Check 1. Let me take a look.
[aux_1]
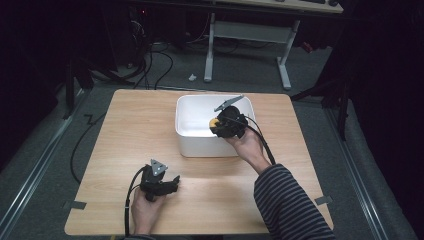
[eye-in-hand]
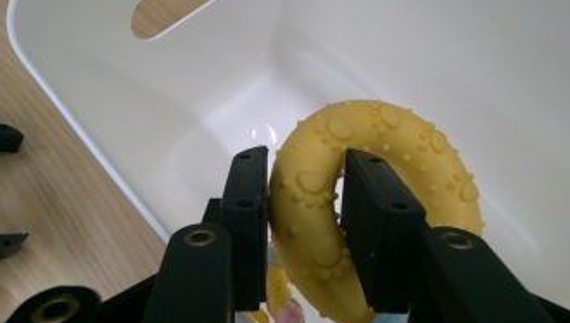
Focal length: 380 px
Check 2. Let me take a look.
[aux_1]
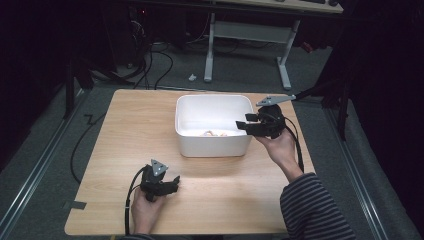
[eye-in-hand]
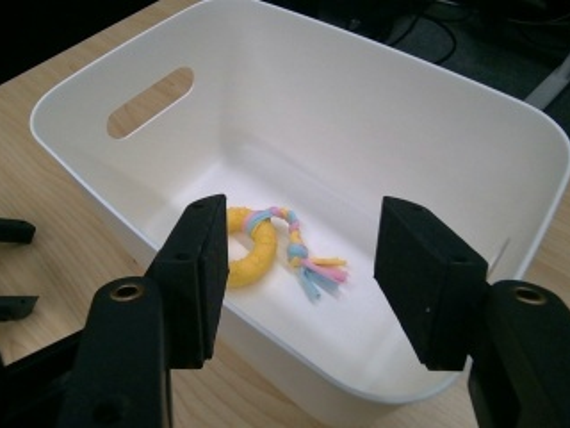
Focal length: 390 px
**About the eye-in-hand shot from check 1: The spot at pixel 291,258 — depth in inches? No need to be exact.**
4 in

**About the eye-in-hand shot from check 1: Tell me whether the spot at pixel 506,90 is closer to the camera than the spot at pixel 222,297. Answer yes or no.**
no

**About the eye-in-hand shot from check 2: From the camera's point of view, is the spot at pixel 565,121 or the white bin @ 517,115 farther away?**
the spot at pixel 565,121

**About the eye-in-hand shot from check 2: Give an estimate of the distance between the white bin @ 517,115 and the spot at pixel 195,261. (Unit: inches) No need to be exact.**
8 in

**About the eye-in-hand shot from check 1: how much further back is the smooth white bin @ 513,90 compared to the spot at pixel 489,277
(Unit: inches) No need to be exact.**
6 in

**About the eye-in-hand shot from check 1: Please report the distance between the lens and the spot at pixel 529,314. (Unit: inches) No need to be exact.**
2 in

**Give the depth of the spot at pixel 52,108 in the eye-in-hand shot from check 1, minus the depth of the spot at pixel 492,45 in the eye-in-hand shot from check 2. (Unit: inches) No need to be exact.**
-52 in

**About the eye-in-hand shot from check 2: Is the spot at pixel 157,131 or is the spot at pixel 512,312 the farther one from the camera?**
the spot at pixel 157,131

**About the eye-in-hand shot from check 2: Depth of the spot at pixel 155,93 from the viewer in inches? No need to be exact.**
18 in

